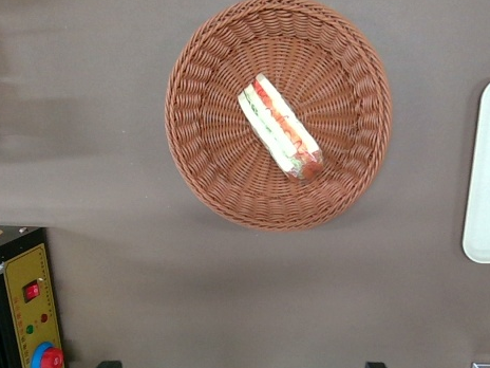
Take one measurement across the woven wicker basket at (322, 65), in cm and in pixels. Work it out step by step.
Physical size ≈ 28.9 cm
Opposite edges: (166, 113), (391, 113)
Size in the image = 391 − 166 = 225 px
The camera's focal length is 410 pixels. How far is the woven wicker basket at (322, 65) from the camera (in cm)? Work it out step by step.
Distance from the camera = focal length × physical size / size in the image = 410 × 28.9 / 225 = 52.7 cm
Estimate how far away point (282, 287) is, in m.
0.65
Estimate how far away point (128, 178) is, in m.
0.62
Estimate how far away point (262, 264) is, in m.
0.64
